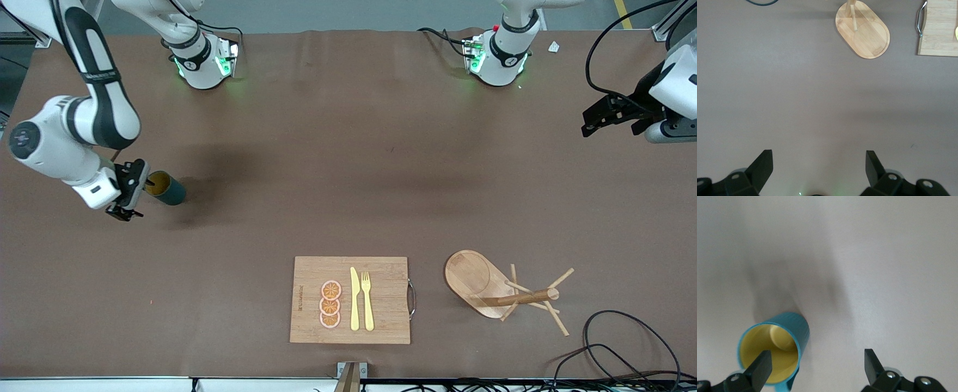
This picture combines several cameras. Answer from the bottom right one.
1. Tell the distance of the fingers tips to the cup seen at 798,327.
approximately 7.8 centimetres
